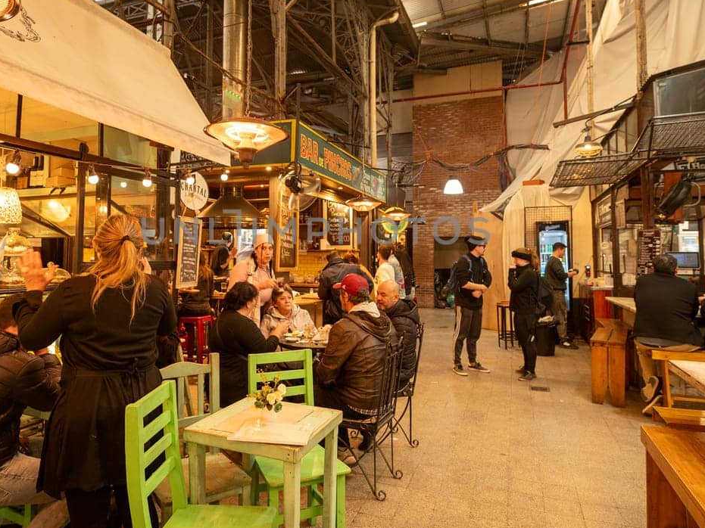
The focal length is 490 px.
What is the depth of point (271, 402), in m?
2.49
